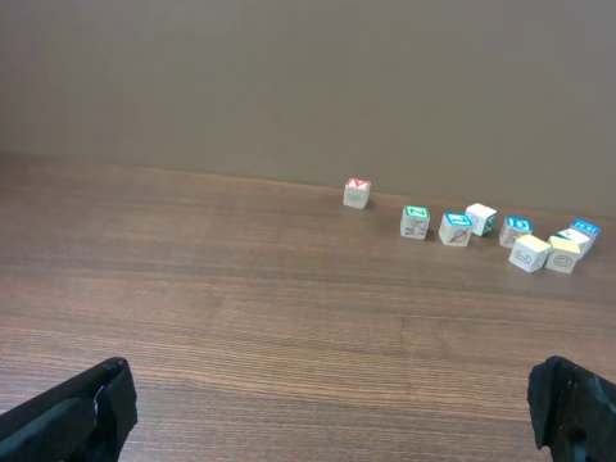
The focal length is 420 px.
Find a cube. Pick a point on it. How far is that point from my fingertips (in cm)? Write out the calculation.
Where the fingertips would meet: pixel (336, 379), depth ≈ 9.5 cm
Cube: pixel (531, 249), depth ≈ 47.4 cm
Forward = object depth − fingertip depth = 47.4 − 9.5 = 37.9 cm
Right of the fingertips ≈ 21.9 cm
Down from the fingertips ≈ -1.4 cm
Straight-line distance = √(forward² + right² + down²) = √(37.9² + 21.9² + (-1.4)²) = 43.8 cm
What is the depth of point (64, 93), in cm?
57.0
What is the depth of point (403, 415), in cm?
29.2
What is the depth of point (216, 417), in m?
0.272
